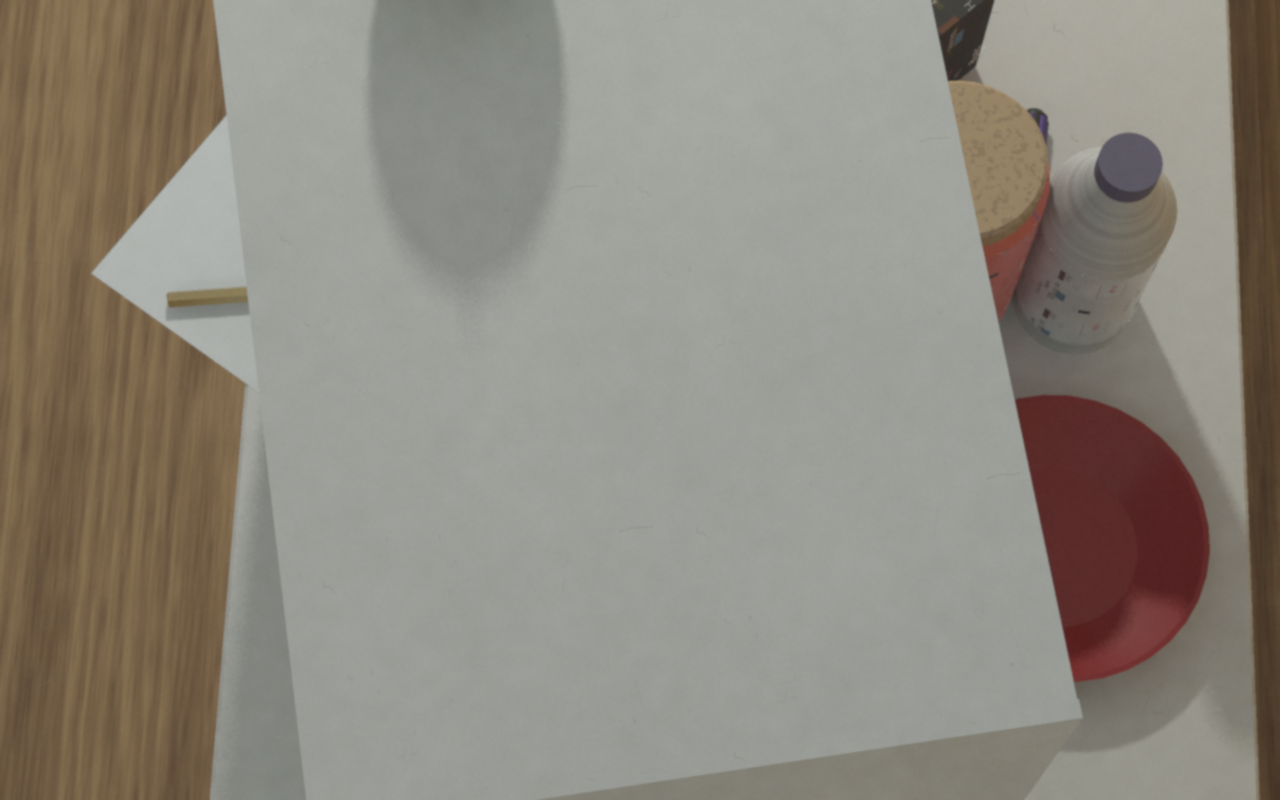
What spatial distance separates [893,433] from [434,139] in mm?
200

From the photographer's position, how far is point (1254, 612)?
6.772ft

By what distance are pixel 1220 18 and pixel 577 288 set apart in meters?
0.636

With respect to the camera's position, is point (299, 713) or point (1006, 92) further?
point (1006, 92)

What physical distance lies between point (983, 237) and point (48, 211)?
3.406 ft

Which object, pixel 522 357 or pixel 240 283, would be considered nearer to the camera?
pixel 522 357

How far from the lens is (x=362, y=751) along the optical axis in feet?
3.145

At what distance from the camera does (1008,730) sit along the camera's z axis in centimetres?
96.6

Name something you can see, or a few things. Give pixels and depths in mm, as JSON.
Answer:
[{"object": "bottle", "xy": [1096, 245], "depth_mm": 1344}]

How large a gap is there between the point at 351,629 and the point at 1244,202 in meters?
1.346

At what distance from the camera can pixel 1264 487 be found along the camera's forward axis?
2096mm

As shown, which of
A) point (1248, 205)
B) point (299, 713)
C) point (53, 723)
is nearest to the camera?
point (299, 713)

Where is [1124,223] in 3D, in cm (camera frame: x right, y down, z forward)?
(22.9, -8.3, 133.3)

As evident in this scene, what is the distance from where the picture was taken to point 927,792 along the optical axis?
3.451ft

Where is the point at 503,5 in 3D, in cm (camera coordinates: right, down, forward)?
(-5.1, -14.7, 105.3)

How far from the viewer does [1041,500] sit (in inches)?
56.42

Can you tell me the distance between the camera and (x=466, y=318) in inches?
39.82

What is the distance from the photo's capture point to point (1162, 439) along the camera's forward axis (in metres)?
1.425
